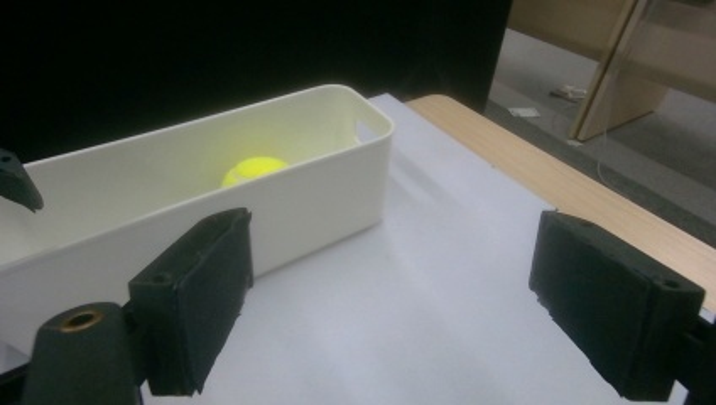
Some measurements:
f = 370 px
Operator: Compared to point column 434, row 292, how much farther from the lens is point column 482, row 151 (meters)? Answer in a sentence.
Robot: Along the optical axis, point column 482, row 151 is offset behind point column 434, row 292 by 0.170 metres.
Operator: What is the direct line distance between point column 647, row 284 and point column 519, row 24 (meters)? Answer in a sentence.
Robot: The real-world distance between point column 647, row 284 and point column 519, row 24 is approximately 1.892 metres.
Operator: Point column 519, row 24 is how far from the camera (meters)? Answer in a sentence.
Robot: Seen from the camera, point column 519, row 24 lies at a depth of 1.634 metres.
Operator: How far away does point column 24, row 260 sit from the point where this was shot (meters)? Answer in a sentence.
Robot: Along the camera's viewing axis, point column 24, row 260 is 0.183 metres out.
Operator: Identify whichever of point column 647, row 284 and point column 189, row 181 lies farther from the camera. Answer in a sentence.
Robot: Depth comparison of point column 647, row 284 and point column 189, row 181: the farther is point column 189, row 181.
Operator: How far does point column 694, row 205 lie from the point of view of this shot (meters)? Answer in a sentence.
Robot: The range from the camera to point column 694, row 205 is 1.296 metres.
